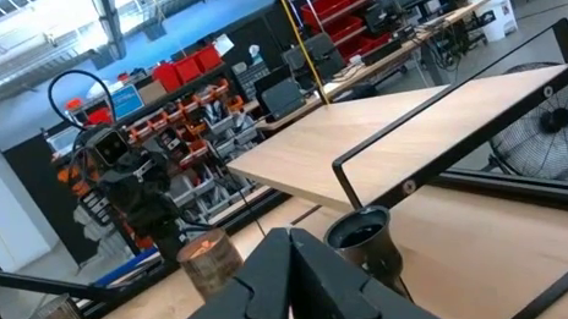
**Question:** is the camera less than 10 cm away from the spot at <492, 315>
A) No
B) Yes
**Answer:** A

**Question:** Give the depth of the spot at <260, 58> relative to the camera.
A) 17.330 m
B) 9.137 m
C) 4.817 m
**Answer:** C

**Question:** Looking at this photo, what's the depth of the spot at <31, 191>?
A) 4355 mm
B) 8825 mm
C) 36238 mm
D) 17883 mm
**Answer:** A

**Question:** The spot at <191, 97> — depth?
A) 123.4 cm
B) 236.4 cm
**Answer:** B

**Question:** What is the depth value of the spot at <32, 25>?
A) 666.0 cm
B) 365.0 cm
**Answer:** B

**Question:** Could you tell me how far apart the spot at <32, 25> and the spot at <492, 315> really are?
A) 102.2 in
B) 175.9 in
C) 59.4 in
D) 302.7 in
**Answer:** B

